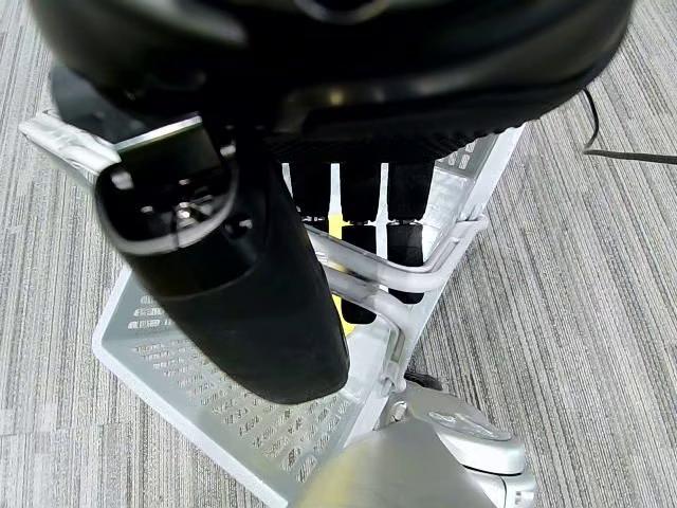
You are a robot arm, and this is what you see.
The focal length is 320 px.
Is the spot at pixel <602, 111> or is the spot at pixel <315, 349> the farther one from the camera? spot at pixel <602, 111>
which is nearer, the spot at pixel <629, 109> or the spot at pixel <306, 391> spot at pixel <306, 391>
Tell me which of the spot at pixel <24, 298> and the spot at pixel <600, 98> is more distant from the lens. spot at pixel <24, 298>
